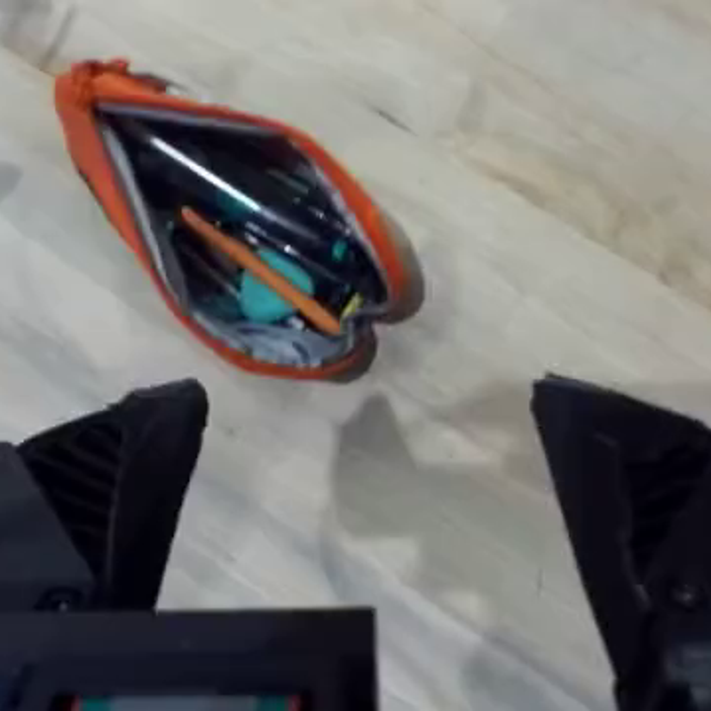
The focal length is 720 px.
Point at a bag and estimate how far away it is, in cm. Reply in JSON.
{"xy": [279, 259], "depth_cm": 40.9}
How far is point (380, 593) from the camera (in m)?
0.422
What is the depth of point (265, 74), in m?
0.445
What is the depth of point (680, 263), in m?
0.409
